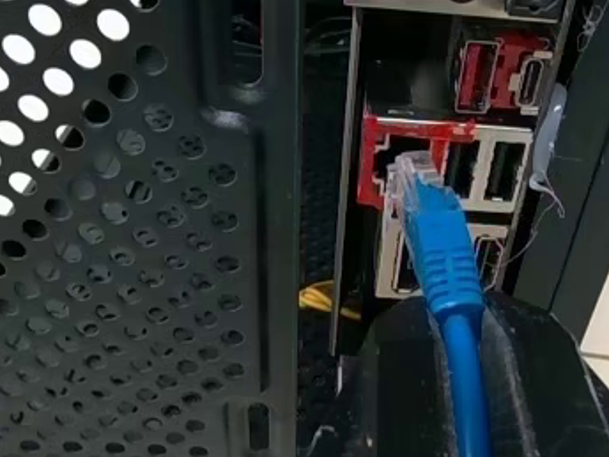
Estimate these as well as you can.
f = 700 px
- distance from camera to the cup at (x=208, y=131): No cup visible.
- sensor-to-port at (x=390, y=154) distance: 131 mm.
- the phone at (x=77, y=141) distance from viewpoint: Not in view.
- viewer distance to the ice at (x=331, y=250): No ice in view.
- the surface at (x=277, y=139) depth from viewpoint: 130 mm.
